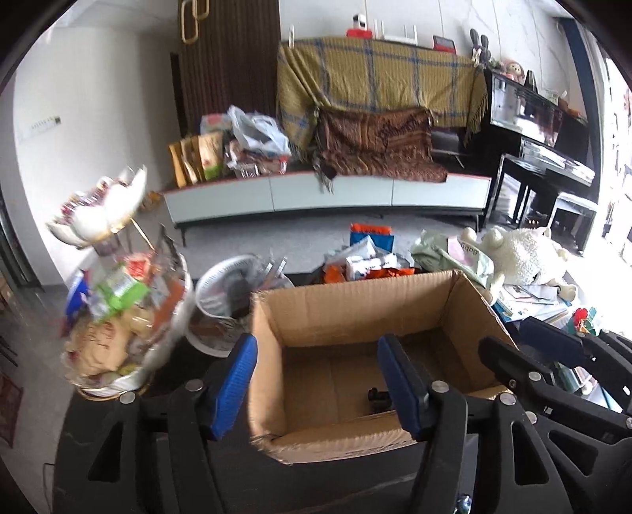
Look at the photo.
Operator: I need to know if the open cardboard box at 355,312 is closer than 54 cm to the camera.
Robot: yes
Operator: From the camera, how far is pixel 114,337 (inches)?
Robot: 9 in
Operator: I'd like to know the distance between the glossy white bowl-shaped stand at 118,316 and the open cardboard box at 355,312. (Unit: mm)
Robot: 307 mm
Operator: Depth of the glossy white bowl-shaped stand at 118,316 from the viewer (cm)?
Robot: 24 cm
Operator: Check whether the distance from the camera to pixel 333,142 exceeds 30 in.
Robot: yes
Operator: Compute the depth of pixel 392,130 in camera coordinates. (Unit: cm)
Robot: 118 cm
